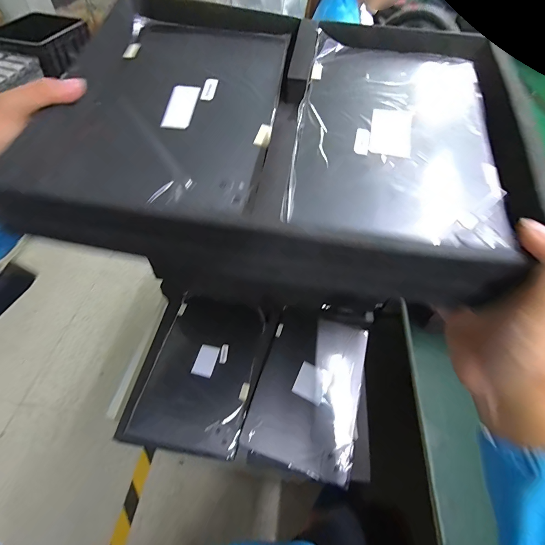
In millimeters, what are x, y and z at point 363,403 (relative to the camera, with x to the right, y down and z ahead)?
(154, 223, 511)

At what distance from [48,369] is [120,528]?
586 millimetres

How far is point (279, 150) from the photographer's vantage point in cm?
24.9

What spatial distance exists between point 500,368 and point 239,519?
95.6 cm

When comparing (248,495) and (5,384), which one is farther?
(5,384)

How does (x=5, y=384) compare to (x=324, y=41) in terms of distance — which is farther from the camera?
(x=5, y=384)

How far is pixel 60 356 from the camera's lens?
3.700 feet

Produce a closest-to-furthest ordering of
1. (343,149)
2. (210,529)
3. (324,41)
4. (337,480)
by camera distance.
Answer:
(343,149)
(324,41)
(337,480)
(210,529)

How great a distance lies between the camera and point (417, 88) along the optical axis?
0.307 metres

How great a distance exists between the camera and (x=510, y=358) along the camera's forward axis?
0.686 ft

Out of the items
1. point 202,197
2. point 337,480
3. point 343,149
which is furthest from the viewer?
point 337,480

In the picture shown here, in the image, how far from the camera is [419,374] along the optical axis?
484mm

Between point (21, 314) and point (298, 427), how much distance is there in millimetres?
1221

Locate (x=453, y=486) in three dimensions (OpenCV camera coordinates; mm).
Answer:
(231, 273, 385)

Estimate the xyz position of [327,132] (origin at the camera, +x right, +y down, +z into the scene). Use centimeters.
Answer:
(5.0, -12.8, 27.6)

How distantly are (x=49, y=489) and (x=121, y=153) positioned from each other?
1.118m

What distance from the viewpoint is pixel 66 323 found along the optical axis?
119.8 cm

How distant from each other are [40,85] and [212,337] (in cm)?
42.0

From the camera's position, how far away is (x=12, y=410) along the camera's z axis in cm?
99.4

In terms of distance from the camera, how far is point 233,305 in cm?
59.5

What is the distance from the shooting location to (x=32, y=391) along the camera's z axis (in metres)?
1.043

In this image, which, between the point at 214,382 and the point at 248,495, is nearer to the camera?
the point at 214,382

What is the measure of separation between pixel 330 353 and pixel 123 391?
380mm
